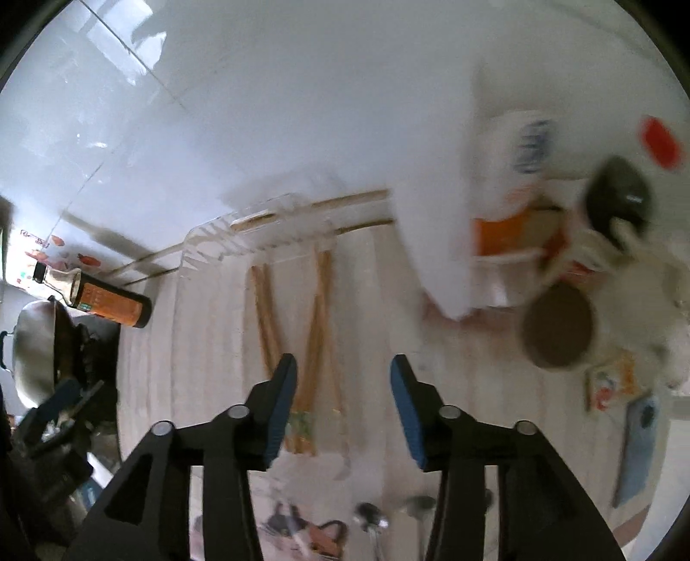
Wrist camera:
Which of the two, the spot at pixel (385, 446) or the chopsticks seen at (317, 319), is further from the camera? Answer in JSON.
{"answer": "chopsticks seen at (317, 319)"}
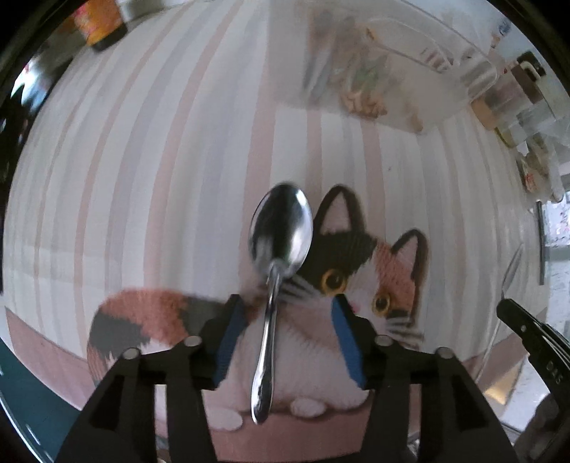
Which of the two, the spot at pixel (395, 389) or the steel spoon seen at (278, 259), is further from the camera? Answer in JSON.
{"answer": "steel spoon seen at (278, 259)"}
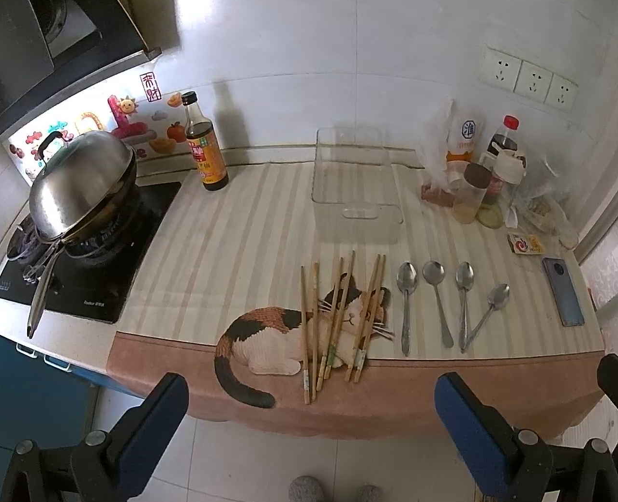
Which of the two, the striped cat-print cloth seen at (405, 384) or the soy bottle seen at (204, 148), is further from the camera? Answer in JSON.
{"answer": "soy bottle"}
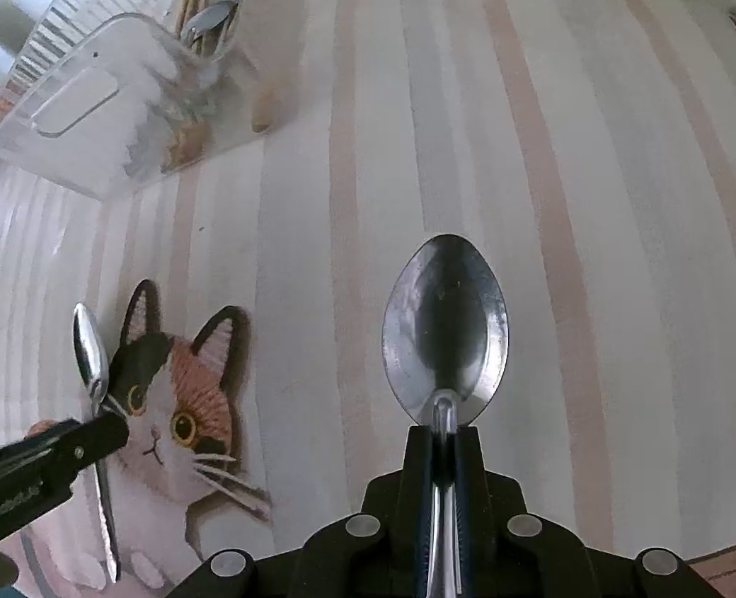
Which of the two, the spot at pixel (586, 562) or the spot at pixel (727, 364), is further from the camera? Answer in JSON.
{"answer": "spot at pixel (727, 364)"}
